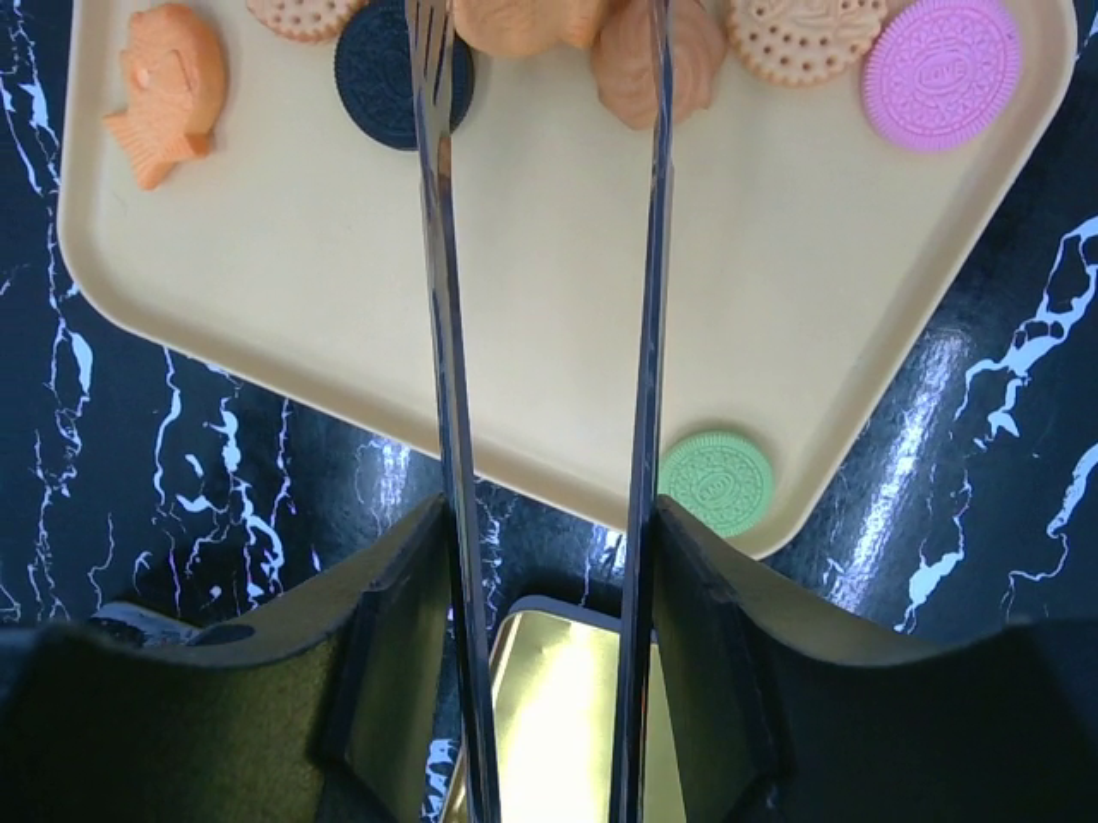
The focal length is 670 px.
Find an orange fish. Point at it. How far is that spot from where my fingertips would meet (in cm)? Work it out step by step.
Where the fingertips would meet: pixel (547, 506), depth ≈ 14.9 cm
Orange fish: pixel (174, 60), depth ≈ 22.1 cm
Ahead = object depth - fingertip depth = 22.1 - 14.9 = 7.2 cm
Right of the fingertips ≈ -12.5 cm
Down from the fingertips ≈ -13.9 cm
Straight-line distance = √(ahead² + right² + down²) = √(7.2² + (-12.5)² + (-13.9)²) = 20.0 cm
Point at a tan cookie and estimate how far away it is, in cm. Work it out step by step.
Pixel: (791, 42)
Edges: (731, 43), (872, 43)
Span in the image = 872 - 731 = 141 px
Physical span ≈ 4.1 cm
Distance = focal length × physical span / span in the image = 670 × 4.1 / 141 = 19.5 cm
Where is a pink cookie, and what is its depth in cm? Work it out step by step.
Pixel: (944, 69)
Edges: (865, 75), (1018, 75)
Span in the image = 1018 - 865 = 153 px
Physical span ≈ 4.4 cm
Distance = focal length × physical span / span in the image = 670 × 4.4 / 153 = 19.3 cm
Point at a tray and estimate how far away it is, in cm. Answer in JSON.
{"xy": [271, 261], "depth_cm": 25.8}
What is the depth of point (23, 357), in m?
0.292
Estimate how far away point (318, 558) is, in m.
0.309
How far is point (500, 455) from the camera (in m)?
0.272
